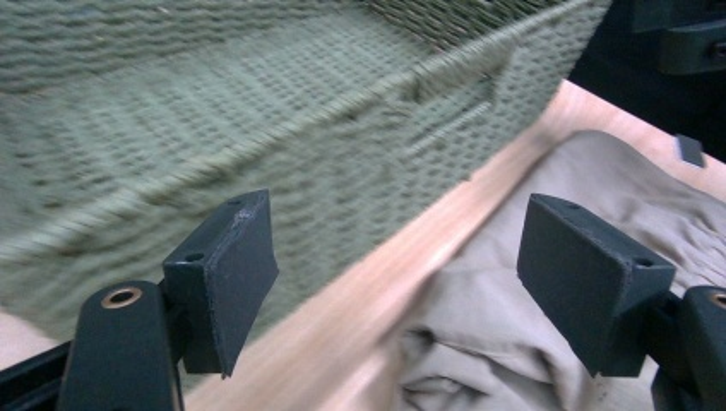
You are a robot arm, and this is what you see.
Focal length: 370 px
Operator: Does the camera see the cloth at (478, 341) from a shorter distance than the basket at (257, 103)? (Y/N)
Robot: Y
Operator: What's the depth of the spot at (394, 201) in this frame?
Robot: 21.6 centimetres
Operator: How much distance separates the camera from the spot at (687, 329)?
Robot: 6.0 centimetres
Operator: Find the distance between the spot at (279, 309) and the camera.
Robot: 19.1 centimetres
